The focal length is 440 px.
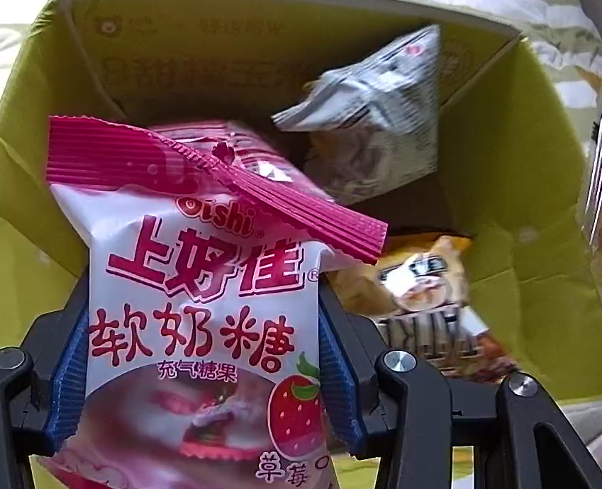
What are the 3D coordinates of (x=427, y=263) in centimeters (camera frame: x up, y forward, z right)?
(-1.2, 24.4, 7.3)

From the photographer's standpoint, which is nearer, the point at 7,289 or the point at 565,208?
the point at 7,289

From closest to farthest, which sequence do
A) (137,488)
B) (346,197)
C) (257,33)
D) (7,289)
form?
(137,488) < (7,289) < (257,33) < (346,197)

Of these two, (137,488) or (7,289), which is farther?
(7,289)

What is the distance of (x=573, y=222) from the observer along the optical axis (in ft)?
0.780

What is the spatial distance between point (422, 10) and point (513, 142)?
0.111 metres

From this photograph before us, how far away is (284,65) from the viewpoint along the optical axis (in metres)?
0.254

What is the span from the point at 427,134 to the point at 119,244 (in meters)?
0.194

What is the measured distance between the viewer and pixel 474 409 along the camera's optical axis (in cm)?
7.8

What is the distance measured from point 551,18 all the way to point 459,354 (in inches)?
36.05

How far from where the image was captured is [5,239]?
0.485 feet

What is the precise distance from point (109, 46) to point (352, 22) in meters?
0.143

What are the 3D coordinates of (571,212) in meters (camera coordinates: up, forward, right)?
(0.011, 0.239, 0.174)

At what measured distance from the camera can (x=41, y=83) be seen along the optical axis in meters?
0.174

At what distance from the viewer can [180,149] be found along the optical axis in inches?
4.39

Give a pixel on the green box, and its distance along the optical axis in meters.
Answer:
[554,187], 0.250 meters

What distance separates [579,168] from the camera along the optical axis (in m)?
0.231

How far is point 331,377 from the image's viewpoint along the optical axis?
0.094m
